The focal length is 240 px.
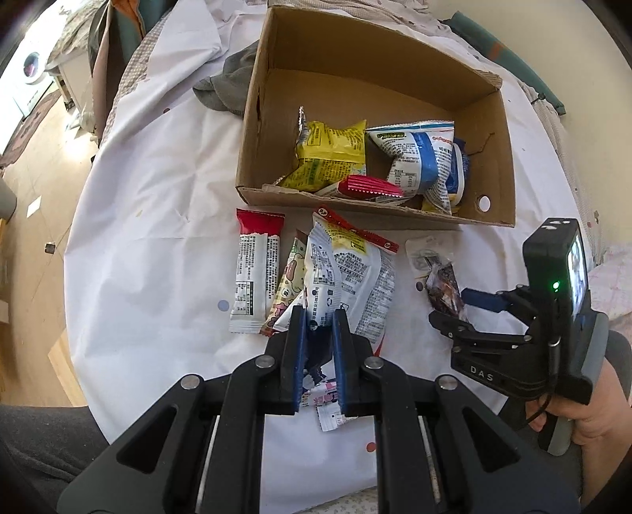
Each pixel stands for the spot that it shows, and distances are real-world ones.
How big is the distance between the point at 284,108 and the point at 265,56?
0.077m

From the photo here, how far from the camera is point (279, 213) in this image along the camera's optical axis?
22.1 centimetres

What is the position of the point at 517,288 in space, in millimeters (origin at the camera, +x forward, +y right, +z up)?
(189, 209, -36)

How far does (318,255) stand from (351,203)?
4.6 cm

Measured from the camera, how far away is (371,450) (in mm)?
164

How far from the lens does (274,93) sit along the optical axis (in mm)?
230

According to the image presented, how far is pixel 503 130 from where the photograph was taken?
0.650 feet

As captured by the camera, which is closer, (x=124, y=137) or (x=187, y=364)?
(x=187, y=364)

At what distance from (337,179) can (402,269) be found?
113 millimetres

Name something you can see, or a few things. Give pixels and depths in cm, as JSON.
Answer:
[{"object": "white cloth sheet", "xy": [158, 222], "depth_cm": 19.5}]

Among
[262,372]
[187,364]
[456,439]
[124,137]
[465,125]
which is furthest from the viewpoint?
[465,125]

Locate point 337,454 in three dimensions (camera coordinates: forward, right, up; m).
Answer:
(0.154, 0.017, -0.170)

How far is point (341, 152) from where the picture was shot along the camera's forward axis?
19.8cm

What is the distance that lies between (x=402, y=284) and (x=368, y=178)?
12.1 cm

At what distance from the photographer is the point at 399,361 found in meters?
0.206

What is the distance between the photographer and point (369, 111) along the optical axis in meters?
0.254

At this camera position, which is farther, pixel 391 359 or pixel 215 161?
pixel 215 161

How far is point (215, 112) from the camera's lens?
0.250m
